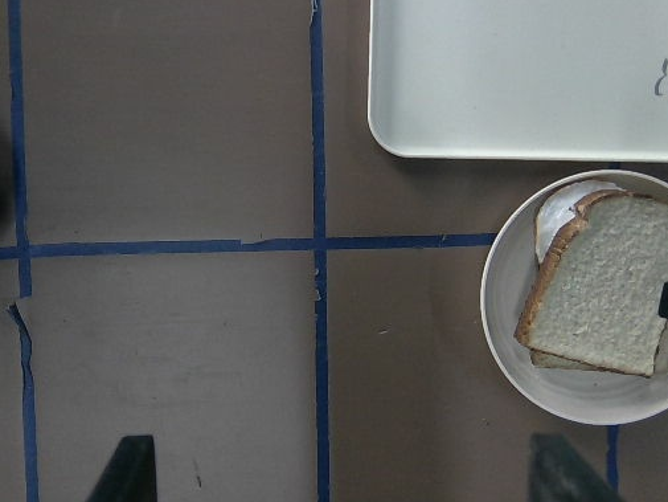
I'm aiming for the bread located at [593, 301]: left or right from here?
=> right
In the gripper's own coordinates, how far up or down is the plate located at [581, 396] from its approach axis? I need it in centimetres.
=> 11.4 centimetres down
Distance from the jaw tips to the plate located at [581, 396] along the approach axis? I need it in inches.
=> 12.9 inches
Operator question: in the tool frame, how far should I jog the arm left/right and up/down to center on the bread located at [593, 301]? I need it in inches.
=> 8.6 inches to the right, 1.1 inches down
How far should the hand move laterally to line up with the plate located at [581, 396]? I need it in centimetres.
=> 22.6 centimetres to the right
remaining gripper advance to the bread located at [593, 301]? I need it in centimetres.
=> 30.3 centimetres
